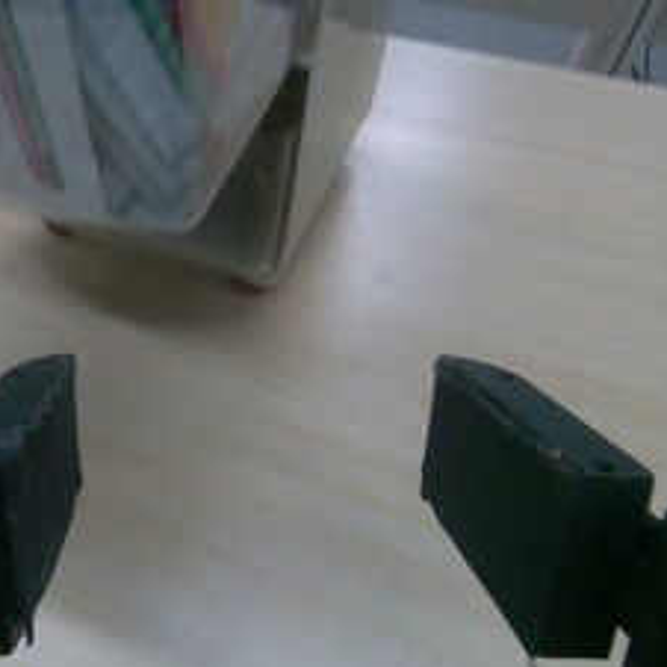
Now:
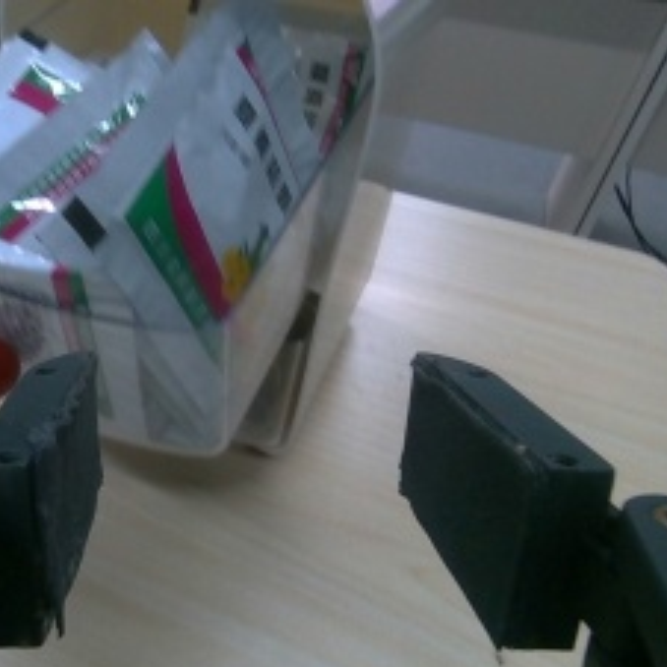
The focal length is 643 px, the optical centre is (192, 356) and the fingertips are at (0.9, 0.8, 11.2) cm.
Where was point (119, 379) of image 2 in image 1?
[63, 121]
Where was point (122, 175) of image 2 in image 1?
out of view
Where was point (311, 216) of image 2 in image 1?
out of view
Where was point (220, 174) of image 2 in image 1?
out of view
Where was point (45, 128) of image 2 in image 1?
out of view
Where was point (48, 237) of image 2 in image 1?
out of view
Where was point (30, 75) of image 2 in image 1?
out of view
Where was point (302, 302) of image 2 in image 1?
[288, 74]
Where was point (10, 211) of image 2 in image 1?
out of view
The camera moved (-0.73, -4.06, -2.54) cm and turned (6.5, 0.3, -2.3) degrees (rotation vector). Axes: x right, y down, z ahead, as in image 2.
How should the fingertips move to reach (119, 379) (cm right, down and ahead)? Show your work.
Match in image 1: (63, 121)
Lens distortion: small
Corrected for the turn = (63, 121) rotated by (-6.5, -0.3, 2.3) degrees = (72, 196)
Parallax in y = 196 − 379 = -183 px
Pixels from centre = 196 − 356 = -160 px
Depth = (focal length × move down − pixels from centre × move ahead) / parallax = (643 × (-4.06) − (-160) × (-2.54)) / (-183) = (-2610.58 − 406.4) / (-183) = -3016.98 / (-183) = 16.5 cm
Right of the camera = (x − centre x) × depth / focal length = (119 − 192) × 16.5 / 643 = -1.9 cm
Down from the camera = (y − centre y) × depth / focal length = (379 − 356) × 16.5 / 643 = 0.6 cm
From the fingertips = (right, down, depth) − fingertips = (-1.9, 0.6, 16.5) − (0.9, 0.8, 11.2) = (-2.8, -0.2, 5.3) cm
Between the fingers? no
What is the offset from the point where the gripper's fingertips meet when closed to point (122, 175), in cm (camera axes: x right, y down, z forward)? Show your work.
Match in image 1: out of view, so can't triangulate
Depth by eye ≈ 12.9 cm
Right of the camera = (x − centre x) × depth / focal length = (122 − 192) × 12.9 / 643 = -1.4 cm
Down from the camera = (y − centre y) × depth / focal length = (175 − 356) × 12.9 / 643 = -3.6 cm
From the fingertips = (right, down, depth) − fingertips = (-1.4, -3.6, 12.9) − (0.9, 0.8, 11.2) = (-2.3, -4.4, 1.7) cm
Between the fingers? no
